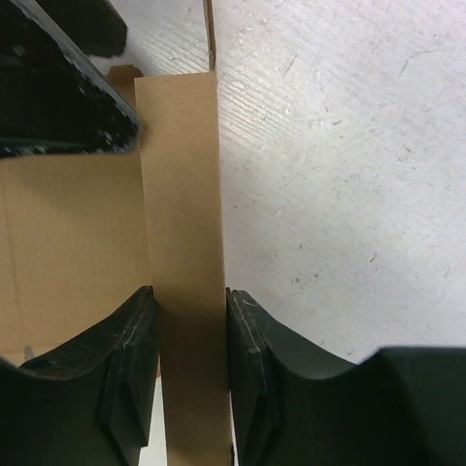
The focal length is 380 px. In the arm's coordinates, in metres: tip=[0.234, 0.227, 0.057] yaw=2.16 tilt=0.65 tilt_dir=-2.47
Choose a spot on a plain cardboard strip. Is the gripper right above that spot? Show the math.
Plain cardboard strip: pixel (178, 106)
Going straight down, the gripper lands at: (186, 279)
Gap right in the picture ≈ 0.000 m
Gap up in the picture ≈ 0.063 m
Picture right, in the arm's axes = (cos(yaw), sin(yaw)) = (cos(2.16), sin(2.16)) = (-0.556, 0.831)
Picture up, in the arm's axes = (-sin(yaw), cos(yaw)) = (-0.831, -0.556)
Move = gap right × picture right + gap up × picture up = 0.000 × (-0.556, 0.831) + 0.063 × (-0.831, -0.556) = (-0.052, -0.035) m
New position = tip + move = (0.234, 0.227) + (-0.052, -0.035) = (0.182, 0.192) m
Length of the move = √((-0.052)² + (-0.035)²) = 0.063 m
Lined up (within 0.02 m)? 0.063 ≥ 0.02, so no
